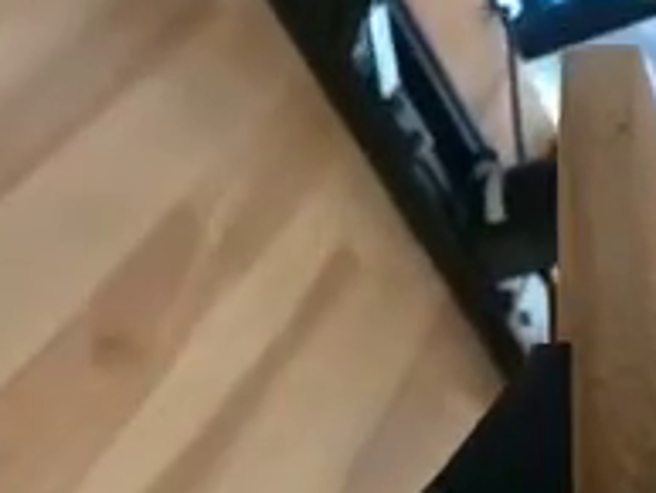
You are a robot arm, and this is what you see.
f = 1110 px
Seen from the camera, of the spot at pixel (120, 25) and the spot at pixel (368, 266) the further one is the spot at pixel (368, 266).
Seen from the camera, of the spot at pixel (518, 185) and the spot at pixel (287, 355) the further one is the spot at pixel (518, 185).
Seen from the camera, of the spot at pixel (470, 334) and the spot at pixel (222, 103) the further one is the spot at pixel (470, 334).
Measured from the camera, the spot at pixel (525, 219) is fifty-five centimetres away.
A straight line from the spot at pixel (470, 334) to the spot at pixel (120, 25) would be twenty-five centimetres long.
